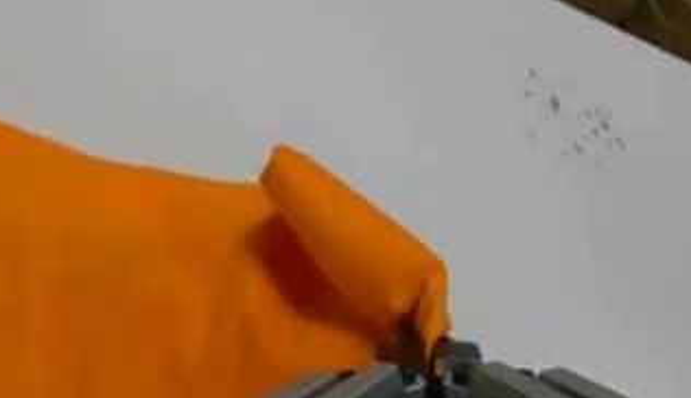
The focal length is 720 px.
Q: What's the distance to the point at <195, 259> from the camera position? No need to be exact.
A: roughly 29 centimeters
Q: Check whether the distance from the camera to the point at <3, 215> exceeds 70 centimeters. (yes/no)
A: no
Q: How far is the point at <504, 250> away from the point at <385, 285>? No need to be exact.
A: roughly 18 centimeters
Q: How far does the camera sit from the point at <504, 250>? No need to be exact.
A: roughly 42 centimeters
